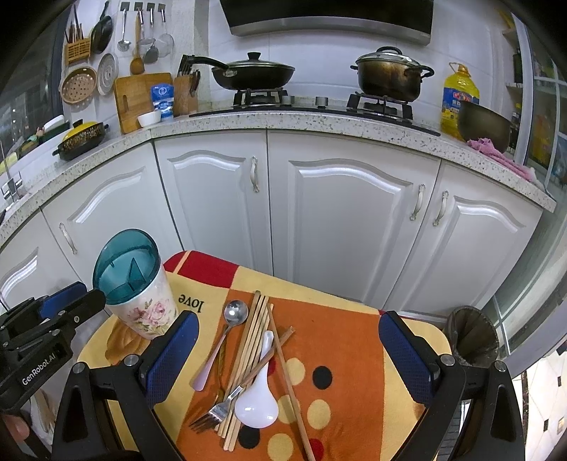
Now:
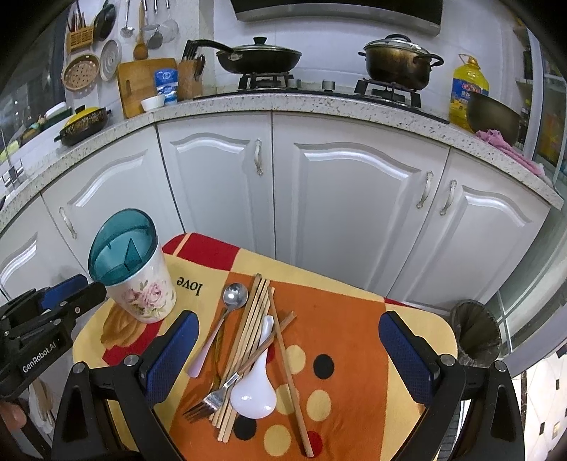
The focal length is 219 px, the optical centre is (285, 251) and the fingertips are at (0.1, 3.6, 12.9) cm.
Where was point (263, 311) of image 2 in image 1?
[262, 327]
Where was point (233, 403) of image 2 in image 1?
[237, 414]
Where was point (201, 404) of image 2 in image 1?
[206, 415]
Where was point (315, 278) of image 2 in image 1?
[312, 294]
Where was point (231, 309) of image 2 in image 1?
[232, 325]
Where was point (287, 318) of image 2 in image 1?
[286, 333]
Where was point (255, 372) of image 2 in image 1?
[257, 385]
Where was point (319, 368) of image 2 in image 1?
[318, 380]
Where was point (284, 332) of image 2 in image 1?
[283, 346]
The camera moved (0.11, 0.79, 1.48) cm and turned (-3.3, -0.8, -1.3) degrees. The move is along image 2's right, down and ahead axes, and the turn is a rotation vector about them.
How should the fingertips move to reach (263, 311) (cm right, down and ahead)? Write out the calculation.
Same point in image 1: (262, 327)
Lens distortion: small
Without the rotation = (262, 327) rotated by (3.3, 0.8, 1.3) degrees = (264, 313)
Parallax in y = 313 - 311 = 2 px, too small to triangulate
Estimated depth ≈ 31.0 cm
Right of the camera ≈ -3.3 cm
Down from the camera ≈ 8.7 cm
Offset = (right, down, depth) - fingertips = (-3.3, 8.7, 31.0) - (0.1, 3.6, 12.9) = (-3.4, 5.1, 18.1) cm
Between the fingers? no
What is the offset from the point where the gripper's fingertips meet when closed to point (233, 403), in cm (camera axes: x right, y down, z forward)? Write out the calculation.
Same point in image 1: (237, 414)
Lens distortion: too large to triangulate
Estimated depth ≈ 20.7 cm
Right of the camera ≈ -6.2 cm
Down from the camera ≈ 17.8 cm
Offset = (right, down, depth) - fingertips = (-6.2, 17.8, 20.7) - (0.1, 3.6, 12.9) = (-6.3, 14.2, 7.8) cm
Between the fingers? no
